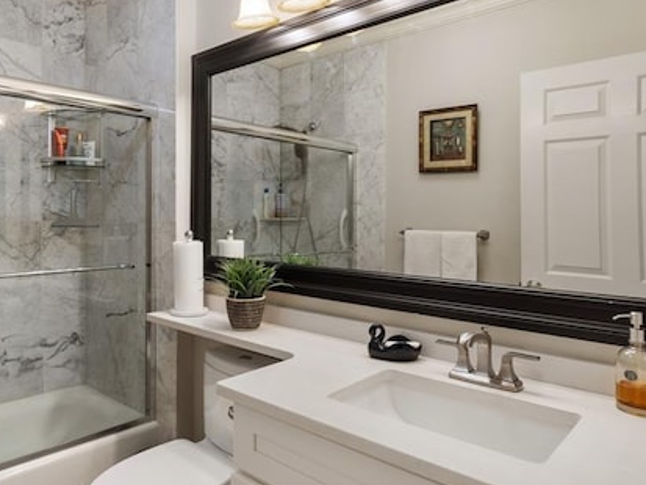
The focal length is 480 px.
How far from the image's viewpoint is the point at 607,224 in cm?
118

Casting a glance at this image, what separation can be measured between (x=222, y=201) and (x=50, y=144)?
3.18 ft

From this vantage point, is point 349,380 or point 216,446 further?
point 216,446

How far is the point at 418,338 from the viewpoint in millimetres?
1438

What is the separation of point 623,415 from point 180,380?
1612mm

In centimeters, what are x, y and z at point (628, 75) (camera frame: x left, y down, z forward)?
(-65, -36, 114)

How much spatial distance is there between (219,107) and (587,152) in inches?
52.3

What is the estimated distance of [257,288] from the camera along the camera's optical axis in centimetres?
167

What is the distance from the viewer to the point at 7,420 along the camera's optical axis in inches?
83.2

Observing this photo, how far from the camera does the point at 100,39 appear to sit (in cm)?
244

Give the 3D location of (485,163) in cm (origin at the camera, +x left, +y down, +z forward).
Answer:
(-42, -21, 134)

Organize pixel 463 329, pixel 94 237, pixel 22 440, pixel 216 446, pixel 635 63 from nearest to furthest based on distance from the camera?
1. pixel 635 63
2. pixel 463 329
3. pixel 216 446
4. pixel 22 440
5. pixel 94 237

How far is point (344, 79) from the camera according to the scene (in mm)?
1599

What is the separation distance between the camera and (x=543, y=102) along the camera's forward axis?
125 centimetres

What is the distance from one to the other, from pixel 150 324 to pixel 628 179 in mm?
1835

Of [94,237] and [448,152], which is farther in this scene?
[94,237]

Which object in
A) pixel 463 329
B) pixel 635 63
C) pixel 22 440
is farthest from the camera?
pixel 22 440

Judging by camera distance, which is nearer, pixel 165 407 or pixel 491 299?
pixel 491 299

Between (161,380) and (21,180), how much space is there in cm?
119

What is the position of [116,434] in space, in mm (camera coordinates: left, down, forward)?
(891, 822, 2015)

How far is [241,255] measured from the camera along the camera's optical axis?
6.36 feet

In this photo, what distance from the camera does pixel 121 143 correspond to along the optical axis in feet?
7.22

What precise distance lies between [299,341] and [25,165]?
5.37 feet
